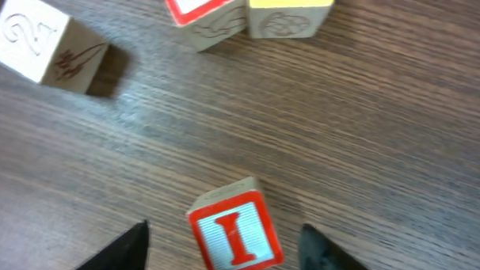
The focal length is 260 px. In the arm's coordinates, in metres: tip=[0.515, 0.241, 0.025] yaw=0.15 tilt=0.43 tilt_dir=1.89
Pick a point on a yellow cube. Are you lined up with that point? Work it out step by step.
Yellow cube: pixel (290, 14)
Going straight down, the gripper lands at: (223, 236)
Error right in the image ≈ 0.024 m
Error up in the image ≈ 0.082 m
Image right, in the arm's axes = (cos(yaw), sin(yaw)) = (cos(0.15), sin(0.15)) = (0.989, 0.149)
Image up, in the arm's axes = (-sin(yaw), cos(yaw)) = (-0.149, 0.989)
Move = error right * image right + error up * image up = 0.024 * (0.989, 0.149) + 0.082 * (-0.149, 0.989) = (0.012, 0.085) m
Goal = tip + move = (0.515, 0.241) + (0.012, 0.085) = (0.527, 0.326) m
Length of the move = sqrt(0.012^2 + 0.085^2) = 0.086 m
Lined up (within 0.02 m)? 0.086 >= 0.02, so no
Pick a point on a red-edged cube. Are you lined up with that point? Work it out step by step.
Red-edged cube: pixel (207, 14)
Going straight down, the gripper lands at: (223, 236)
Error right in the image ≈ -0.007 m
Error up in the image ≈ 0.082 m
Image right, in the arm's axes = (cos(yaw), sin(yaw)) = (cos(0.15), sin(0.15)) = (0.989, 0.149)
Image up, in the arm's axes = (-sin(yaw), cos(yaw)) = (-0.149, 0.989)
Move = error right * image right + error up * image up = -0.007 * (0.989, 0.149) + 0.082 * (-0.149, 0.989) = (-0.019, 0.080) m
Goal = tip + move = (0.515, 0.241) + (-0.019, 0.080) = (0.496, 0.321) m
Length of the move = sqrt((-0.019)^2 + 0.080^2) = 0.082 m
Lined up (within 0.02 m)? 0.082 >= 0.02, so no
